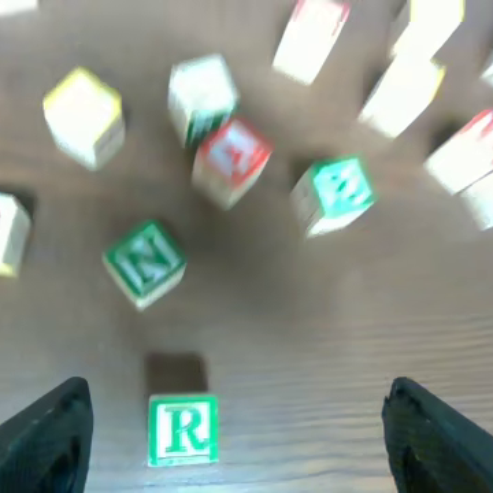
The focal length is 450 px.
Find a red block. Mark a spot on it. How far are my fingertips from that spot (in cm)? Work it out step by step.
Where the fingertips would meet: at (229, 404), depth ≈ 9.5 cm
Red block: at (232, 158), depth ≈ 23.5 cm
Forward = object depth - fingertip depth = 23.5 - 9.5 = 14.0 cm
Right of the fingertips ≈ 0.0 cm
Down from the fingertips ≈ -8.0 cm
Distance = √(forward² + right² + down²) = √(14.0² + 0.0² + (-8.0)²) = 16.1 cm
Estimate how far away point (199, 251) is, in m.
0.25
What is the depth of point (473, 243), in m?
0.28
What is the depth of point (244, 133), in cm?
23.9
